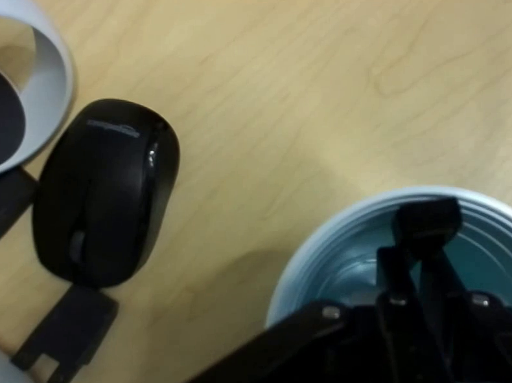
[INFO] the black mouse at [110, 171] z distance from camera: 228 millimetres
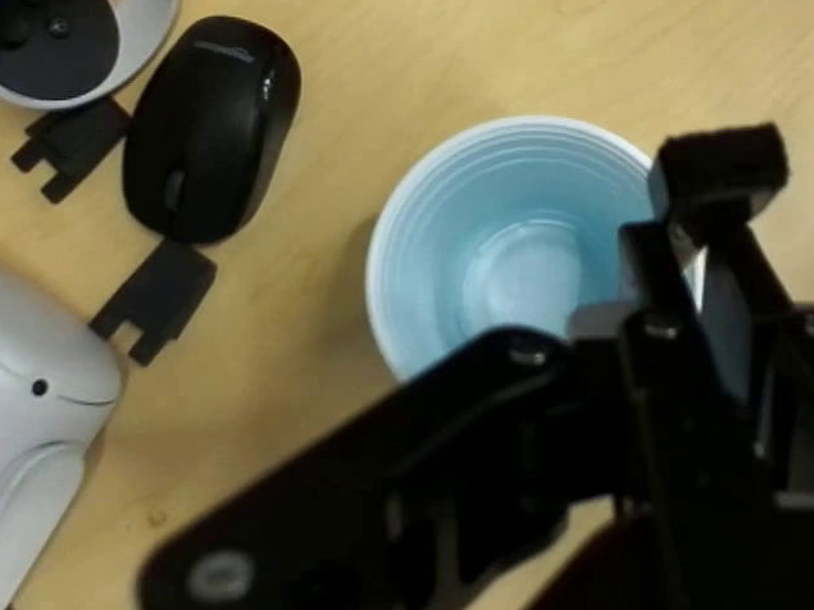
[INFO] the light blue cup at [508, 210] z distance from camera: 361 millimetres
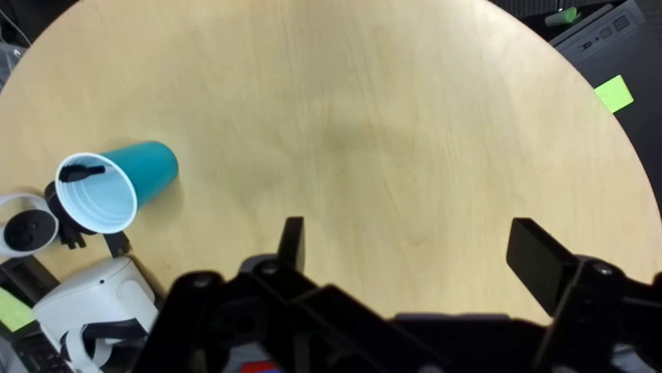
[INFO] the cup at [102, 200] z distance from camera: 469 millimetres
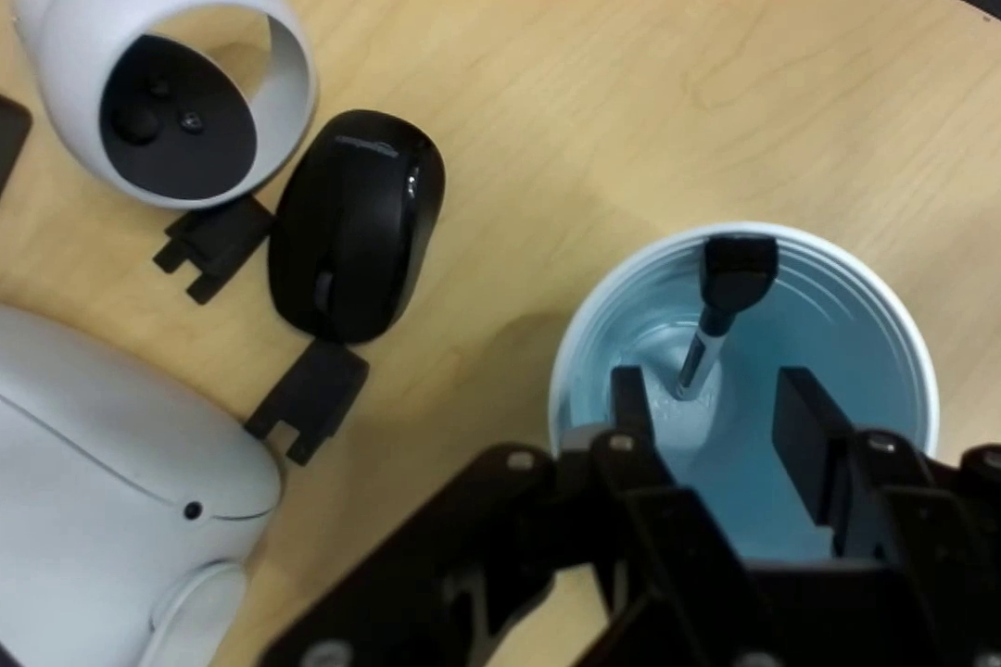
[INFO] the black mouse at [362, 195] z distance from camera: 265 millimetres
